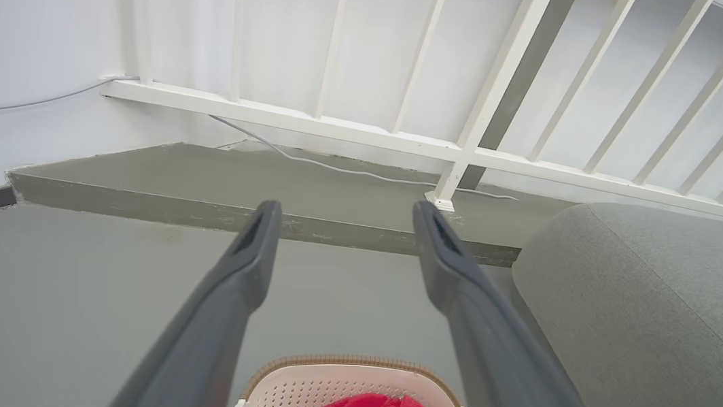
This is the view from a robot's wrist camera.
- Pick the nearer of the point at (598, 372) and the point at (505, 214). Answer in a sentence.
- The point at (598, 372) is closer.
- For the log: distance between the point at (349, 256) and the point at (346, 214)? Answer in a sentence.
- I get 10.2 centimetres.
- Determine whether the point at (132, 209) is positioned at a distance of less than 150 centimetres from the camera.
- yes
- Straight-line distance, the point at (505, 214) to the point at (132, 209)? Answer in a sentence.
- It's about 99.2 centimetres.
